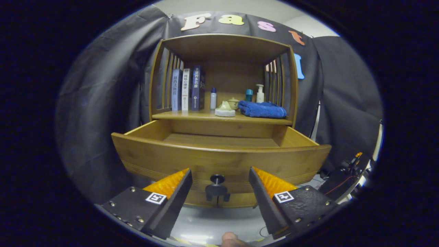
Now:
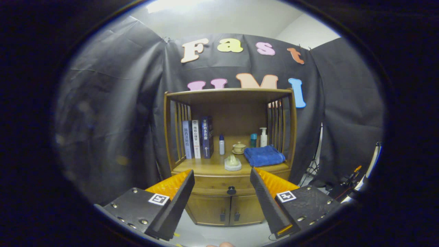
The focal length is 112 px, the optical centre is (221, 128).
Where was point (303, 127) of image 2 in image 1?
[300, 98]
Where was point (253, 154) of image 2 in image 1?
[250, 103]
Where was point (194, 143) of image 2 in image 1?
[183, 93]
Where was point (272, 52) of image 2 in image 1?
[273, 29]
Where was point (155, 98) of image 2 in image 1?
[149, 58]
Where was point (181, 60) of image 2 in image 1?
[181, 29]
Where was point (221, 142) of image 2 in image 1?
[213, 94]
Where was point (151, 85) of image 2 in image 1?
[148, 47]
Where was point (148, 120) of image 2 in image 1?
[138, 79]
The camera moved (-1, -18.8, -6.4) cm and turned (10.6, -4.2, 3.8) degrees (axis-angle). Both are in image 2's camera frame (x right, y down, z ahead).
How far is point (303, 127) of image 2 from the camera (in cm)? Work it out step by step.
Match in image 1: (300, 98)
Lens distortion: too large to triangulate
Depth by eye ~ 78.7 cm
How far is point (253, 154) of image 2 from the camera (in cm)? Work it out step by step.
Match in image 1: (250, 103)
Lens distortion: too large to triangulate
Depth by eye ~ 51.0 cm
